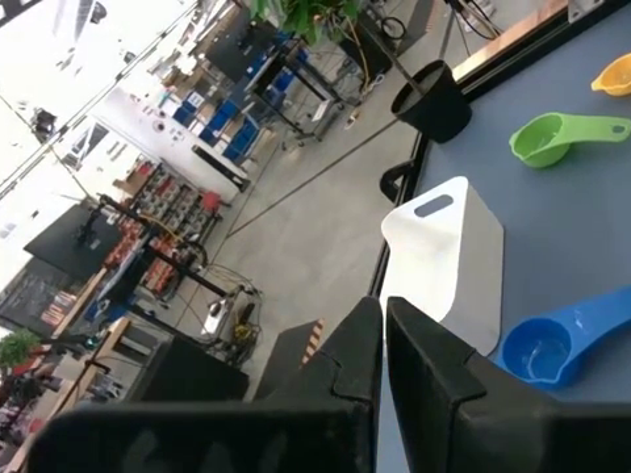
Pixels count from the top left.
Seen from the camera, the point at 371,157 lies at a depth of 367 centimetres.
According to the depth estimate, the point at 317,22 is 62 centimetres from the camera.
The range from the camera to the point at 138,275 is 354 centimetres.
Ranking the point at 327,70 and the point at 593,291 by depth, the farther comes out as the point at 327,70.
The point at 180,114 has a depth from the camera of 559 centimetres.
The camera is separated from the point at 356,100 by 497 centimetres.
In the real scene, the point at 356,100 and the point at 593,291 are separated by 490 centimetres, point to point.
